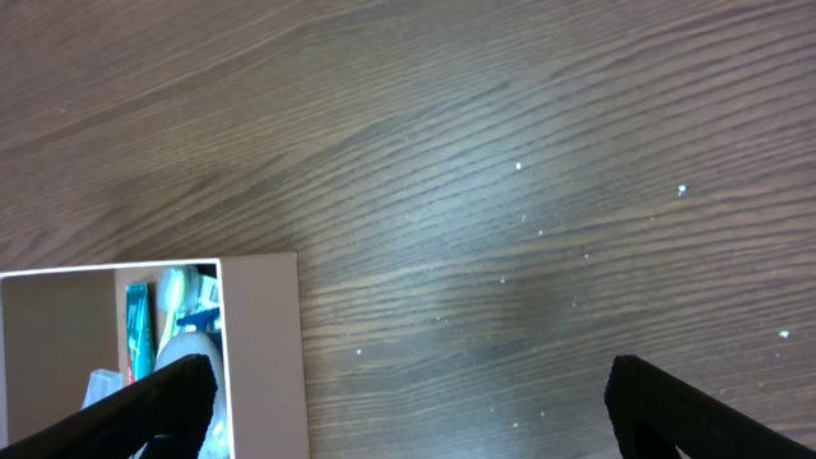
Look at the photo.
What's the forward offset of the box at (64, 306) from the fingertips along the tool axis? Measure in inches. 8.2
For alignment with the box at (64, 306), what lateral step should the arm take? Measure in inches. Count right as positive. -11.2
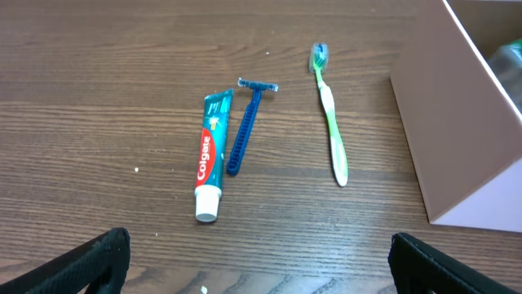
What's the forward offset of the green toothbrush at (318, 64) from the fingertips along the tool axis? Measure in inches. 9.9
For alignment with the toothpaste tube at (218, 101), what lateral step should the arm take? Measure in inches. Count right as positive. -1.8
